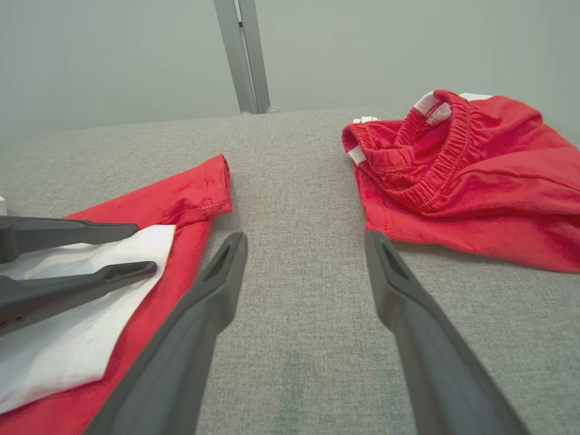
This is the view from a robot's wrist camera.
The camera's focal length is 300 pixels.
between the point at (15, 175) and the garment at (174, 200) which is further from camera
point at (15, 175)
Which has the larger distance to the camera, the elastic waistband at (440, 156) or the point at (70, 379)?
elastic waistband at (440, 156)
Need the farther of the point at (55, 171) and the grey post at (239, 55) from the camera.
grey post at (239, 55)
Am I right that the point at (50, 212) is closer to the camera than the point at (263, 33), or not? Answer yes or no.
Yes
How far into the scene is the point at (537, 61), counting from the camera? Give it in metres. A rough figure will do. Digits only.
0.57
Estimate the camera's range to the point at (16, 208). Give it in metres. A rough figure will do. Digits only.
0.27
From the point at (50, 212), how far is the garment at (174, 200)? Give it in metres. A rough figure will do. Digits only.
0.13
